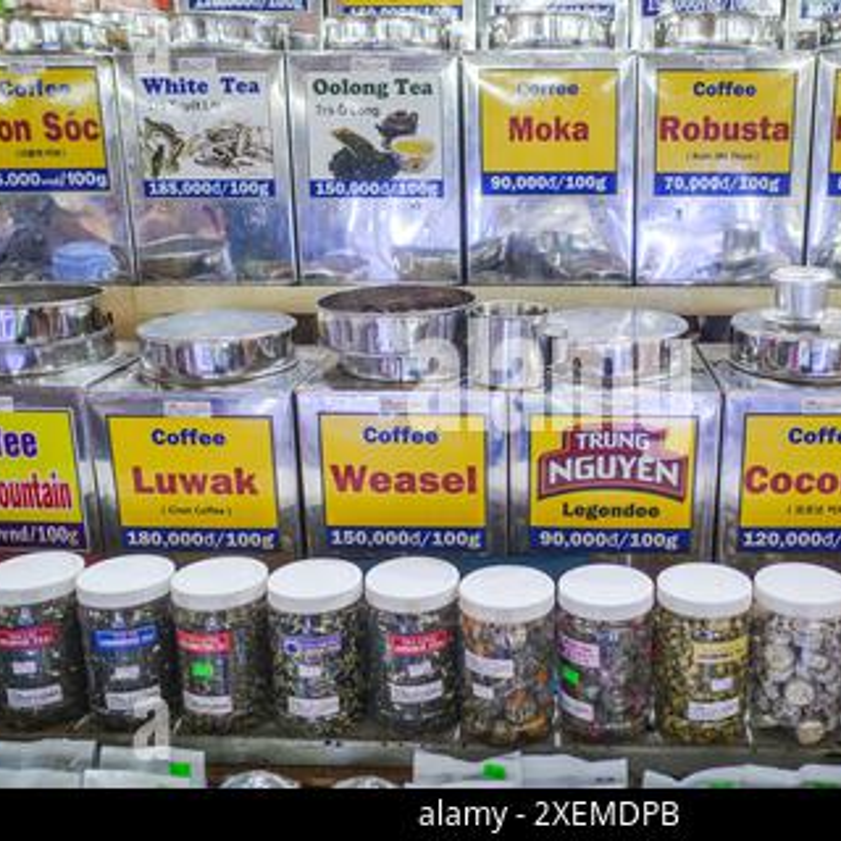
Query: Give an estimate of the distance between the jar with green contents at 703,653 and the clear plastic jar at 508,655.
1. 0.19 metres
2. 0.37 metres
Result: 1
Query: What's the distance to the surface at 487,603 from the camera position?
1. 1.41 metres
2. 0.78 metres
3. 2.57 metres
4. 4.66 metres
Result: 1
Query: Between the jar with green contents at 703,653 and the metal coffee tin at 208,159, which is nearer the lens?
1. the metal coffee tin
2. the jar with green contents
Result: 2
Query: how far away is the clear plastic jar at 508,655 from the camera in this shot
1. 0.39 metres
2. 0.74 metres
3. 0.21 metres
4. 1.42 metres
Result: 4
